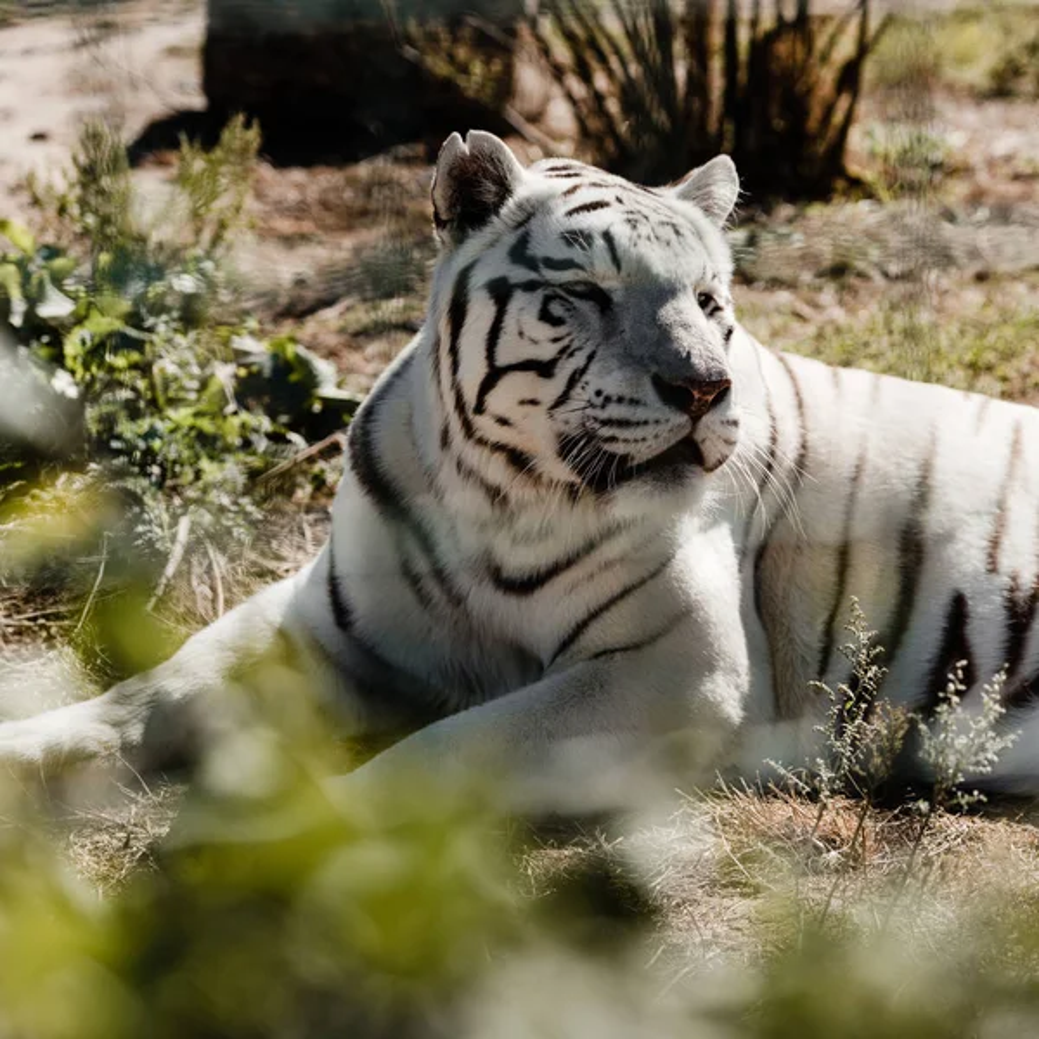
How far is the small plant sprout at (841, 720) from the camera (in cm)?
647.1
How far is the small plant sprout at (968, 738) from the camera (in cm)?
607.7
